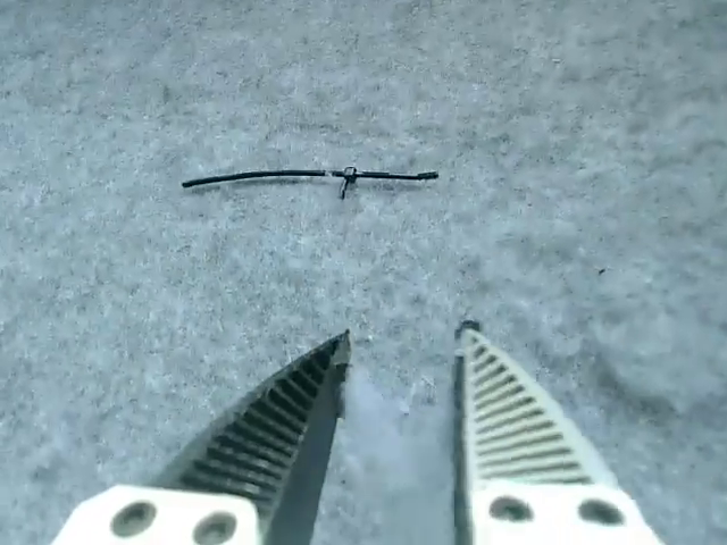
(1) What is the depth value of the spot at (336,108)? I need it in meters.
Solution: Depth: 0.219 m.
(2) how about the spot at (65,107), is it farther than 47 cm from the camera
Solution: no
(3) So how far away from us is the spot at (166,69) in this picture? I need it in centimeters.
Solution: It's about 25.6 cm away.
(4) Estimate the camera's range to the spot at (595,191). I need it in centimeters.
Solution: Roughly 17.5 cm from the viewpoint.
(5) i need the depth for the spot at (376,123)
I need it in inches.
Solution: I'd say 8.3 in.
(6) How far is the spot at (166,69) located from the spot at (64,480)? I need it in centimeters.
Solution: My estimate is 19.0 cm.
